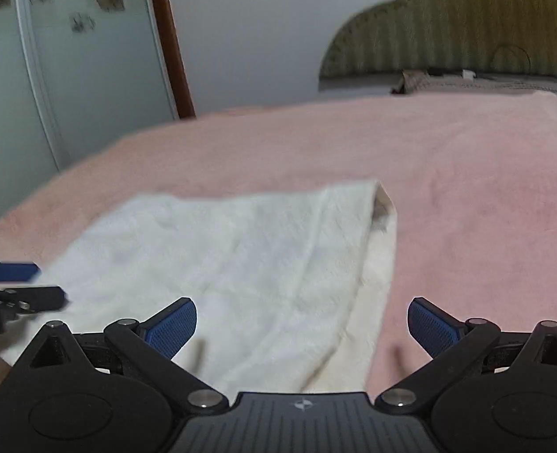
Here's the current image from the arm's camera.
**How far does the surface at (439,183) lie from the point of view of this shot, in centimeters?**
The distance from the camera to the surface at (439,183) is 31 cm.

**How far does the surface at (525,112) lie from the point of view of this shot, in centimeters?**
The distance from the camera to the surface at (525,112) is 46 cm.

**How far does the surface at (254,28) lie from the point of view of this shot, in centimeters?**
The distance from the camera to the surface at (254,28) is 145 cm.

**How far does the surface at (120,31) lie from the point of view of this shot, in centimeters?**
The distance from the camera to the surface at (120,31) is 128 cm.

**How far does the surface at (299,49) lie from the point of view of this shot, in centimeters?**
The distance from the camera to the surface at (299,49) is 144 cm.

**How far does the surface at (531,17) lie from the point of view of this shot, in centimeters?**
The distance from the camera to the surface at (531,17) is 91 cm.

